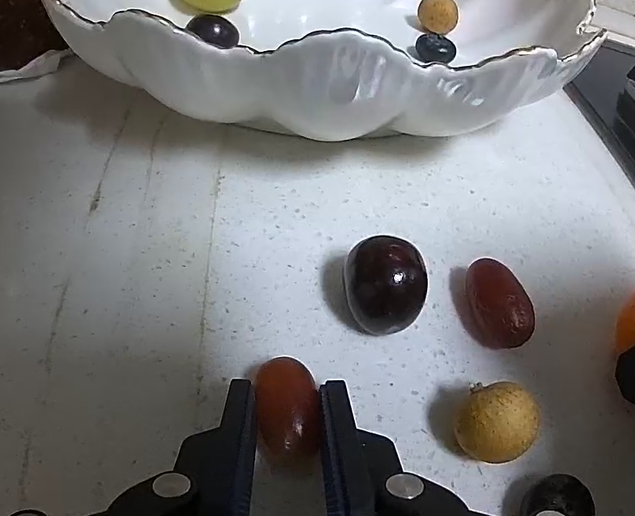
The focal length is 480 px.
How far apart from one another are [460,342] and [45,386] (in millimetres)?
128

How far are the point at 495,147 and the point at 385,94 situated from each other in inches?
3.80

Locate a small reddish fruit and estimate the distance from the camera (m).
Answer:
(289, 406), 0.113 m

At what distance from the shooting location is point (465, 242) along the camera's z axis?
0.173m

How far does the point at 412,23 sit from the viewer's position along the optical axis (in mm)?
281

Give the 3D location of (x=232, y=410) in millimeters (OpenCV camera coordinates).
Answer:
(-18, 33, 101)

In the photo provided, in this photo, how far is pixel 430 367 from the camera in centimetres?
13.9

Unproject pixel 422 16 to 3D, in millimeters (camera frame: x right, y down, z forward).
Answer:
(66, -148, 265)

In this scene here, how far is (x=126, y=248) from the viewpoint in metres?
0.159

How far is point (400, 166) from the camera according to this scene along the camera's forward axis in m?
0.198

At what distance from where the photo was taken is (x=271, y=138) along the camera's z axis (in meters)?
0.204

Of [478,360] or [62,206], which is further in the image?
[62,206]

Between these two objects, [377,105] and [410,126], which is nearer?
[377,105]

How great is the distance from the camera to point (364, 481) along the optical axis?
0.255ft

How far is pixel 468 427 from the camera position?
0.114 metres

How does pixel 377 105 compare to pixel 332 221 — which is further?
pixel 332 221

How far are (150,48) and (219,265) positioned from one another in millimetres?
74
